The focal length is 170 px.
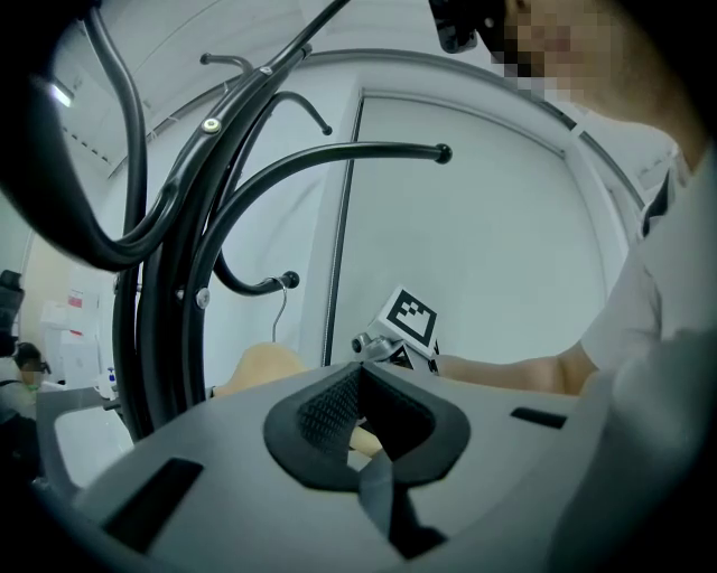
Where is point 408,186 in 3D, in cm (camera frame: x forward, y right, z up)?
(56.4, 17.9, 36.5)

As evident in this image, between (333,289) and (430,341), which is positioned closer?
(430,341)

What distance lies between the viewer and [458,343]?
18.45 inches

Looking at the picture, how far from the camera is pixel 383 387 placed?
8.0 cm

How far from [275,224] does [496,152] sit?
107.5cm

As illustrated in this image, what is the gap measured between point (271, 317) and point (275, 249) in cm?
15.3

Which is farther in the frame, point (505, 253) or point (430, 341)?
point (505, 253)

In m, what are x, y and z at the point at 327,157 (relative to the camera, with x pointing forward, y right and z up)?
(0.108, -0.024, 0.096)

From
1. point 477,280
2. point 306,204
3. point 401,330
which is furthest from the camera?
point 477,280

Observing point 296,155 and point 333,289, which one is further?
point 333,289

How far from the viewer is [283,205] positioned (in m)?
0.372

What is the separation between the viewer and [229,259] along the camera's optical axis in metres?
0.360

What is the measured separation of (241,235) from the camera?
0.369 meters

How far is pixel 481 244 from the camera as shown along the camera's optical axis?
51.5cm

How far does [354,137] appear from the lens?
0.619 meters

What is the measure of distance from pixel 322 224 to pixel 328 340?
0.338 metres

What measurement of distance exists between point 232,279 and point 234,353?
0.309m

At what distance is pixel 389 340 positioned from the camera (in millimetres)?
175

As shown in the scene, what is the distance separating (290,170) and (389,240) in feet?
1.504

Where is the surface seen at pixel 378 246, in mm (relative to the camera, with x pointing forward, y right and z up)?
(530, 58, 121)

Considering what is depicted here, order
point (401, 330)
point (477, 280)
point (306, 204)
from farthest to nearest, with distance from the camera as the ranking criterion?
point (477, 280) > point (306, 204) > point (401, 330)

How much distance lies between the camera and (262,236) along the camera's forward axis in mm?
363

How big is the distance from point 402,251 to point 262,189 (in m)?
0.474
